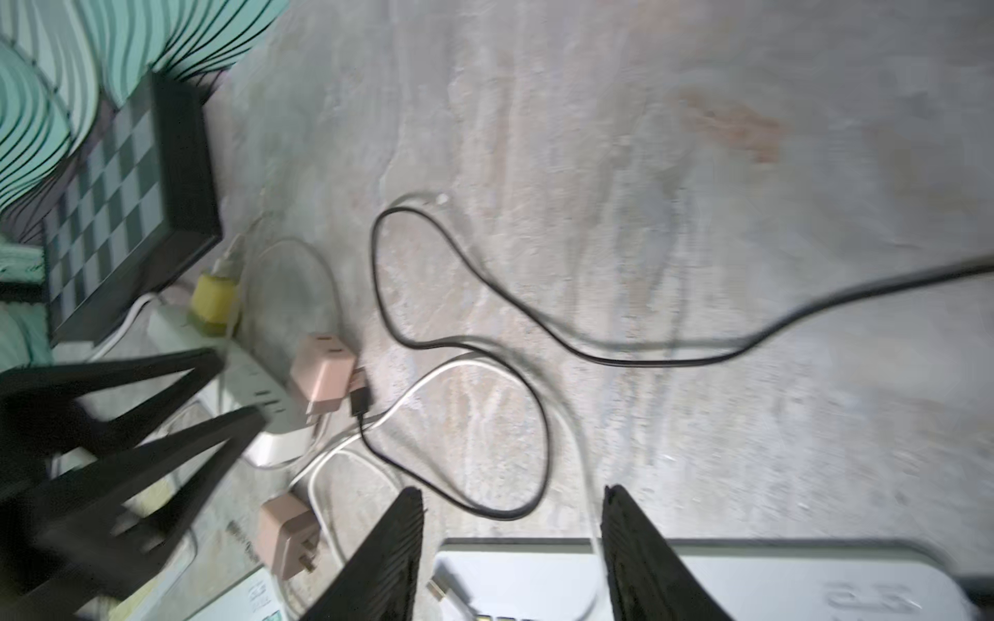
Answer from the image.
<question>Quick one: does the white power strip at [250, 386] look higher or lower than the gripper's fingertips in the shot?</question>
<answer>higher</answer>
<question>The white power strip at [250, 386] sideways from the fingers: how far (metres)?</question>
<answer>left: 0.213</answer>
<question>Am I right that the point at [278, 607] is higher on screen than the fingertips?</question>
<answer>no</answer>
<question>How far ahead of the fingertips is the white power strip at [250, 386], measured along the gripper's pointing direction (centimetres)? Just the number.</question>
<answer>16.5</answer>
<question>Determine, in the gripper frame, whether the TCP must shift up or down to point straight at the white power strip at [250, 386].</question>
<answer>down</answer>
